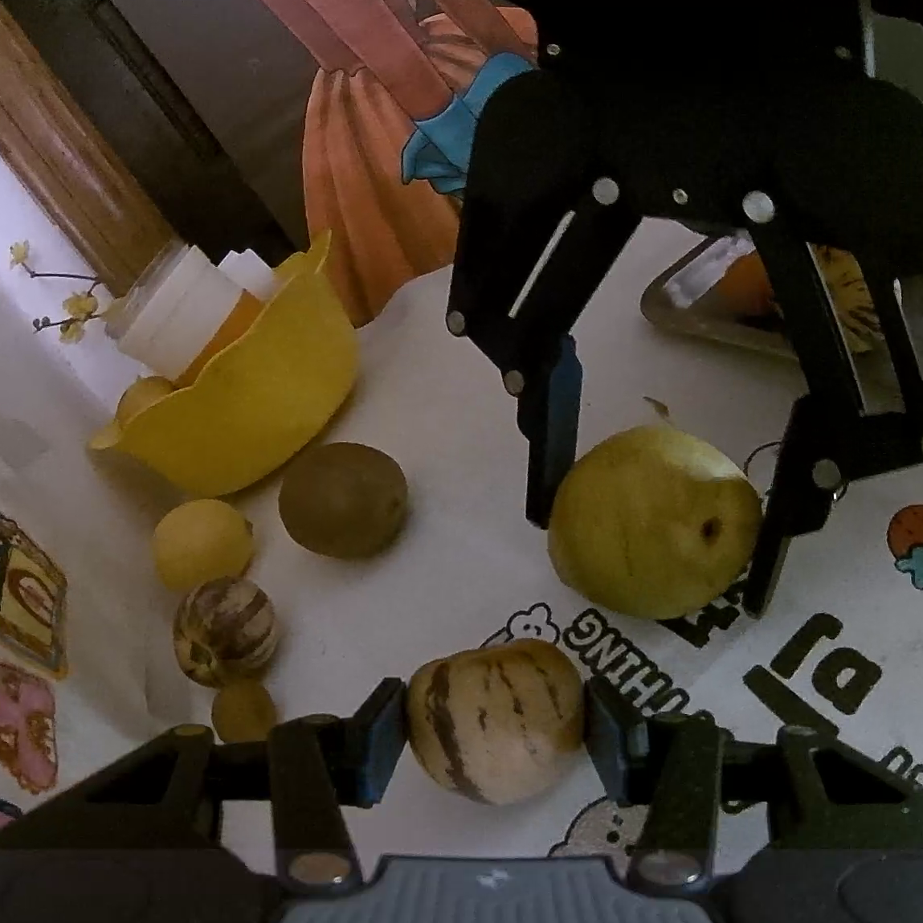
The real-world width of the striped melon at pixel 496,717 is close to 4 centimetres.
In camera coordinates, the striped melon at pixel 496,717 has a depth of 14 centimetres.
